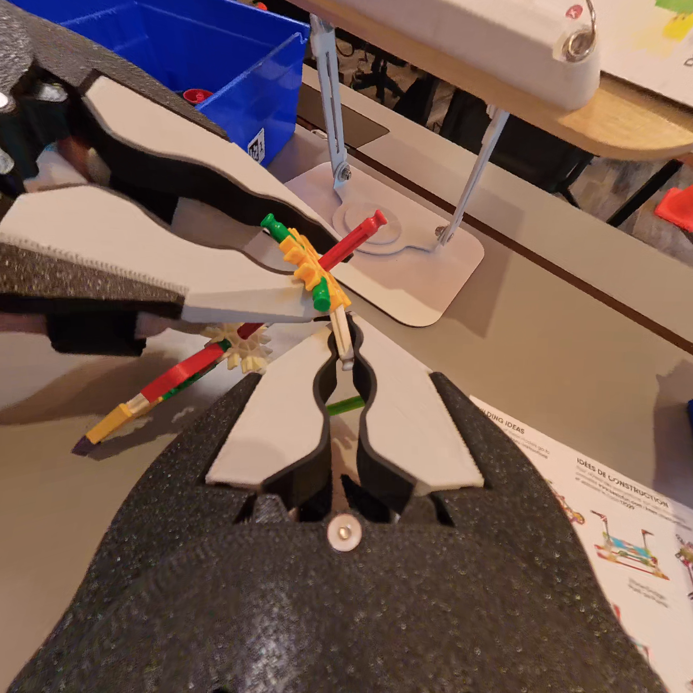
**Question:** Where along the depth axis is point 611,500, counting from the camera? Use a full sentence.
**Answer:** The estimated depth of point 611,500 from the camera is 7.8 in.

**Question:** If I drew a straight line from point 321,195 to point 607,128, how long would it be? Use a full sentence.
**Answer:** Between point 321,195 and point 607,128, the distance is 10.1 in.

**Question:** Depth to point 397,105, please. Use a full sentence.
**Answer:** Point 397,105 lies at roughly 70.8 in from the camera.

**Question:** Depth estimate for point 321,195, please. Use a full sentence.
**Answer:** Point 321,195 has a depth from the camera of 13.0 in.

